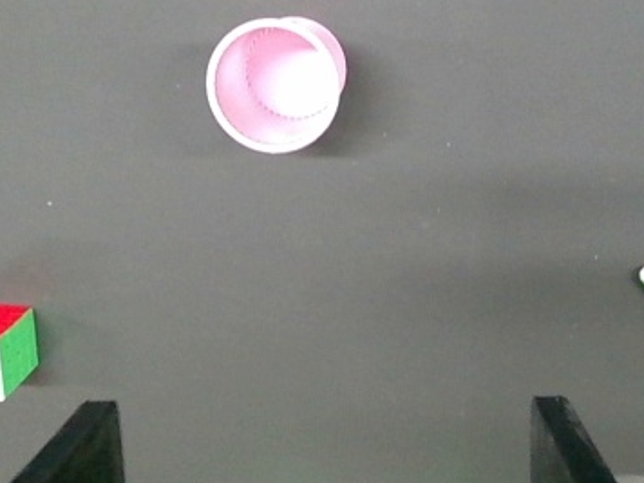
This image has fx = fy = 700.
Measured point to point, the pink cup at <275, 85> and the surface at <377, 303> are twenty centimetres apart.
Measured point to point, the surface at <107, 234> and the surface at <538, 96> are thirty-eight centimetres apart.
Measured point to point, the surface at <474, 64> and the surface at <489, 165> are eight centimetres apart.
Measured point to point, the surface at <501, 473> and the surface at <426, 131> are thirty-three centimetres apart.
Looking through the camera, the pink cup at <275, 85> is about fifty-five centimetres away.
The distance from the camera to the surface at <501, 473> is sixty-six centimetres.
The image puts the surface at <538, 96> at a depth of fifty-four centimetres.
